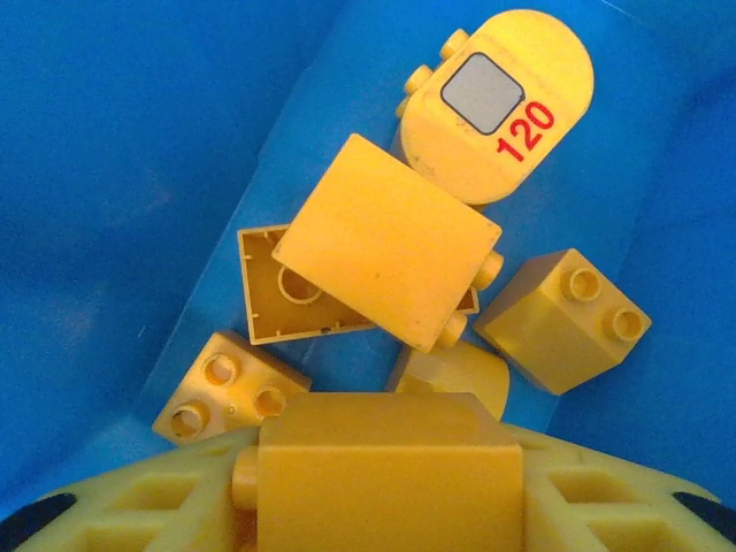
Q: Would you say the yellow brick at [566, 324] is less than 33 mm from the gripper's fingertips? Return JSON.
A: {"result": false}
